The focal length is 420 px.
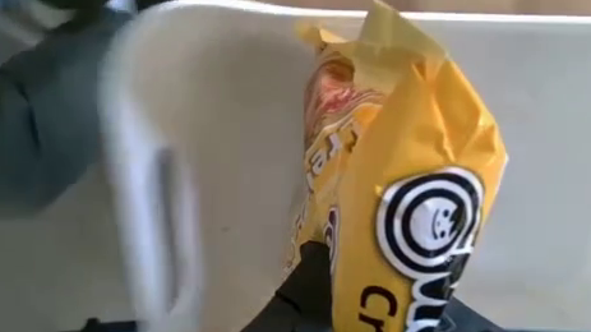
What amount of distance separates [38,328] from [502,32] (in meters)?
1.605

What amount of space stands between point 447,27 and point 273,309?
0.141 meters

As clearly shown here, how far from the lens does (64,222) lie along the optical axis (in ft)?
3.886

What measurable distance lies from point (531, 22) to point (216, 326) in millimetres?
204

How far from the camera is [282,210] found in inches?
7.65

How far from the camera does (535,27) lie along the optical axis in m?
0.164

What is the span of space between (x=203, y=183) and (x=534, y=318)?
0.599ft

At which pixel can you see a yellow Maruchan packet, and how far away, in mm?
[405, 178], 56 mm

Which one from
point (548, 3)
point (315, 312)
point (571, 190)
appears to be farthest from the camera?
point (571, 190)

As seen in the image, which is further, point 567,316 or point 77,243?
point 77,243

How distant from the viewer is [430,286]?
60mm

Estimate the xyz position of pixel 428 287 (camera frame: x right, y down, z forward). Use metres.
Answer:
(0.020, 0.018, 0.060)

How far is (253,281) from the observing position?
208mm

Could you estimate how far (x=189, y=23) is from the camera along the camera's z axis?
0.552ft

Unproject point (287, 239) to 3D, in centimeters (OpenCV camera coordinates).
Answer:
(-0.3, 3.6, 19.8)

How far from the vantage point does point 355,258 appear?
0.203 ft

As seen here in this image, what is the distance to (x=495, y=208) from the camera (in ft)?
0.621

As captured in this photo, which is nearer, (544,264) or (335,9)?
(335,9)
